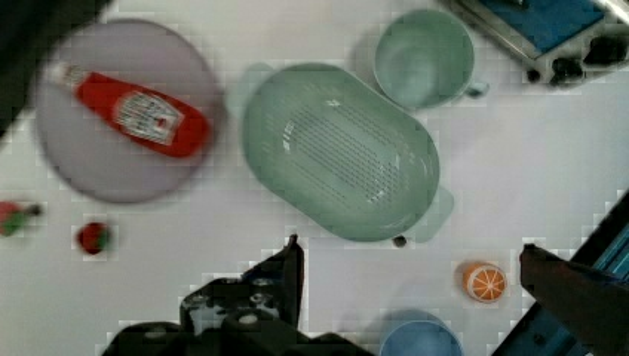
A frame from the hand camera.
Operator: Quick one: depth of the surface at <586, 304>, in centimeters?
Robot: 13.1 cm
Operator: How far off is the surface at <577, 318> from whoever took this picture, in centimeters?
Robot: 13.5 cm
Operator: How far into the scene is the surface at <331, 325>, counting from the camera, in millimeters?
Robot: 597 mm
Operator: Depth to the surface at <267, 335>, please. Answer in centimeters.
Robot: 9.5 cm
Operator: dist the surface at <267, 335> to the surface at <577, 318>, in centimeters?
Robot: 9.5 cm
